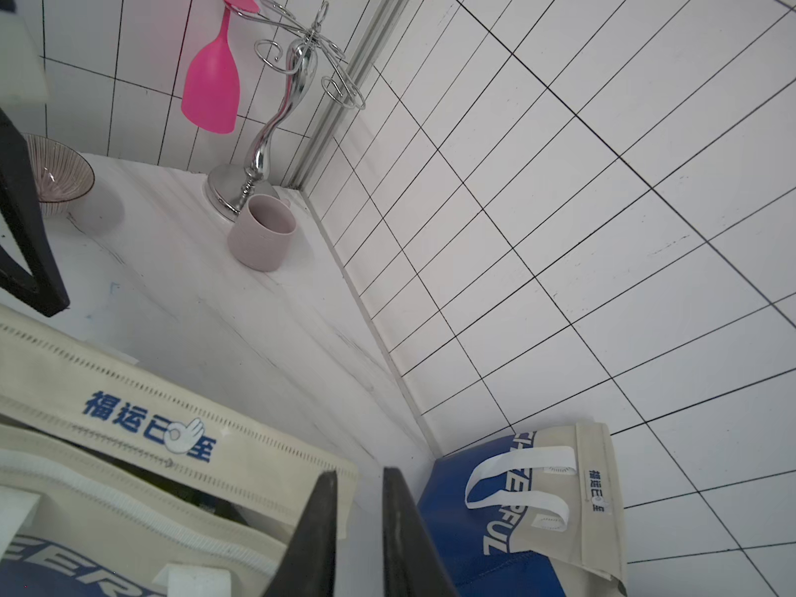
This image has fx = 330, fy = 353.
Query: Judging by the camera image, is 'the gripper is not to the right of the white handle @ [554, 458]' false or true?
Result: true
Query: Taking x to grow rightward, would the offset dx = x_object - x_centre for the white handle be negative or positive?
Result: positive
